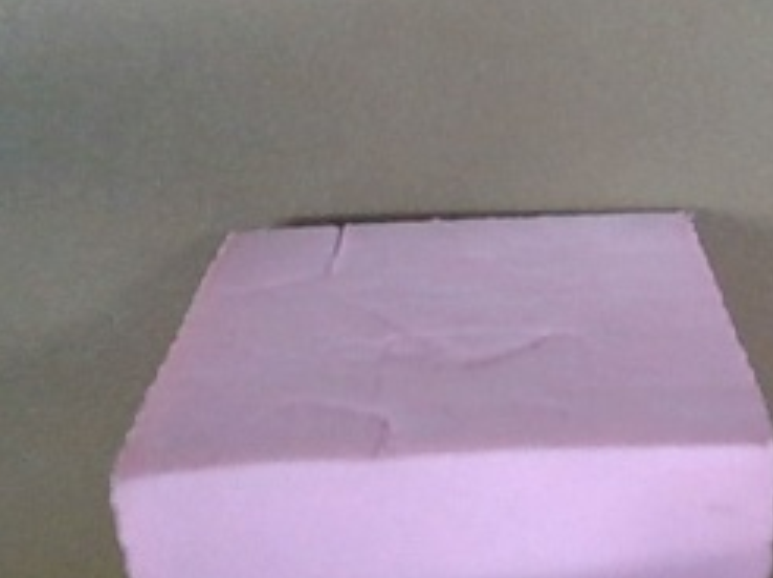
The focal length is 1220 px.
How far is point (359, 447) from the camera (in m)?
0.119
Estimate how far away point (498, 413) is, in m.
0.125
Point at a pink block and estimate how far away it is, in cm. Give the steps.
Position in the image: (444, 472)
Edge pixels: (126, 564), (769, 541)
Apparent size = sqrt((769 - 126)^2 + (564 - 541)^2) = 643 px
Physical size: about 6.4 cm
Depth = focal length * physical size / apparent size = 1220 * 6.4 / 643 = 12.1 cm
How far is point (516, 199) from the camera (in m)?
0.173
